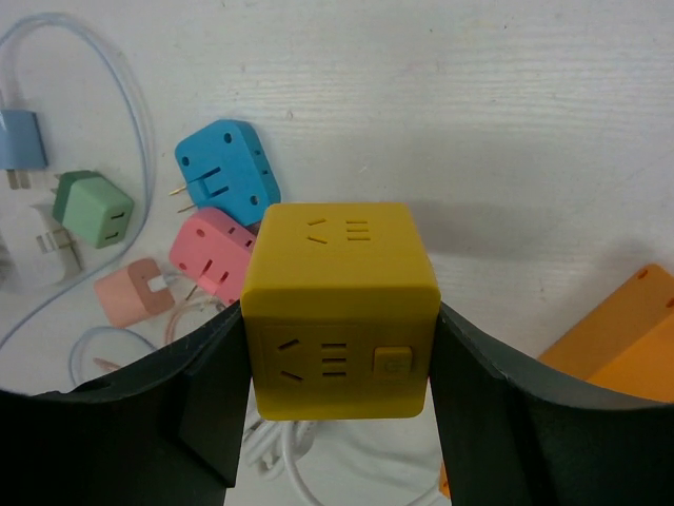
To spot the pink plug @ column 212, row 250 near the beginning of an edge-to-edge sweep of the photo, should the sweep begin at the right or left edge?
left
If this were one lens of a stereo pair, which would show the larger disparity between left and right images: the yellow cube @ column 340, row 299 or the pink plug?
the yellow cube
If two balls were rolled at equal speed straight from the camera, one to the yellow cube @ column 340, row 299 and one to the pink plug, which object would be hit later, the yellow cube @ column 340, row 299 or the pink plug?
the pink plug
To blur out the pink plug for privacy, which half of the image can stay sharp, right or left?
right
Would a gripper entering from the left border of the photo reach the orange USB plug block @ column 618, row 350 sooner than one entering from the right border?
no
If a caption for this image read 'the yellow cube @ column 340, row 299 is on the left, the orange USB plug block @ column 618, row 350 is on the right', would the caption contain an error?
no
